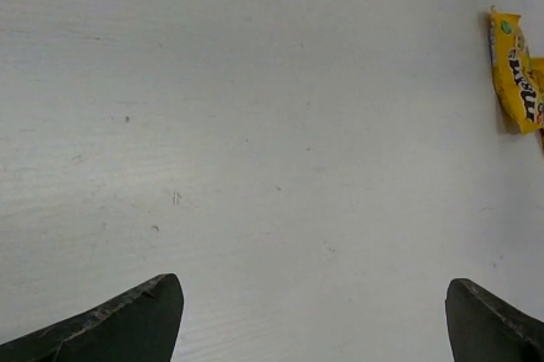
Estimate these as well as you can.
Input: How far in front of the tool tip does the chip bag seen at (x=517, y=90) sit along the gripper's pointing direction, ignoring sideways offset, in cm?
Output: 32.8
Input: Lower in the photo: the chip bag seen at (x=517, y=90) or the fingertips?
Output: the fingertips
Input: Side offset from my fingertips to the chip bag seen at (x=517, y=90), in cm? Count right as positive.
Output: 18.8
